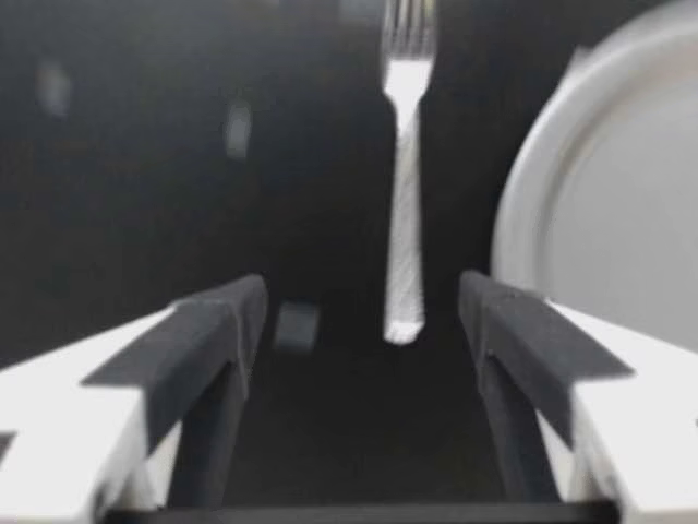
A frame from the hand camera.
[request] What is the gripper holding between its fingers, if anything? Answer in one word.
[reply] Nothing
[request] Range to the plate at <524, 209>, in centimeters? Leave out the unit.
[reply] 33.4
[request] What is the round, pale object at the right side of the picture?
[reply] A plate
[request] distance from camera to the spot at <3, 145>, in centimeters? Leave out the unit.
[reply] 32.2
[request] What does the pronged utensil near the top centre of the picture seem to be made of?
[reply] It seems to be made of shiny, silver-coloured metal.
